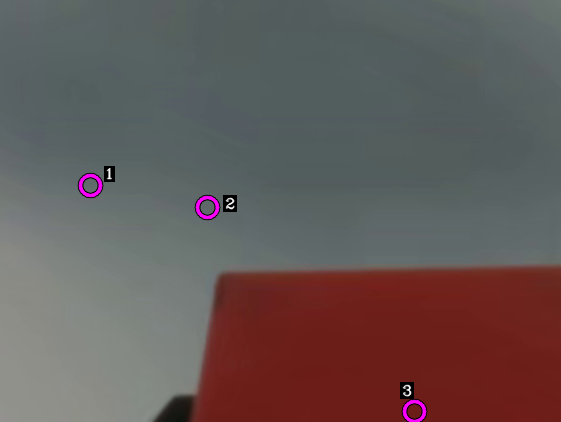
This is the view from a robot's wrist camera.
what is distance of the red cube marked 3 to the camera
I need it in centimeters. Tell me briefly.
9.1 centimeters or so.
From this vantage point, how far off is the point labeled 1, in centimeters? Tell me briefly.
Looks like 20.5 centimeters.
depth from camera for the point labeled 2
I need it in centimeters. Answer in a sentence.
It's about 20.4 centimeters away.
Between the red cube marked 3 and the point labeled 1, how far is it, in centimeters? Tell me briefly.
~12.6 centimeters
